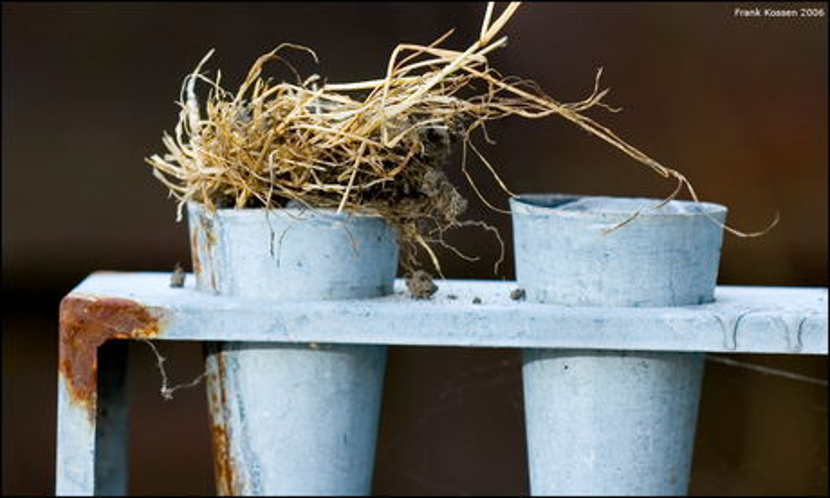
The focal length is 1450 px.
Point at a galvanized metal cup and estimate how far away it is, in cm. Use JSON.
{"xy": [616, 255], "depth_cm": 52.8}
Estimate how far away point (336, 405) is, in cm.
55.1
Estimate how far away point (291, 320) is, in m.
0.529
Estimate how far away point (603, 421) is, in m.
0.537
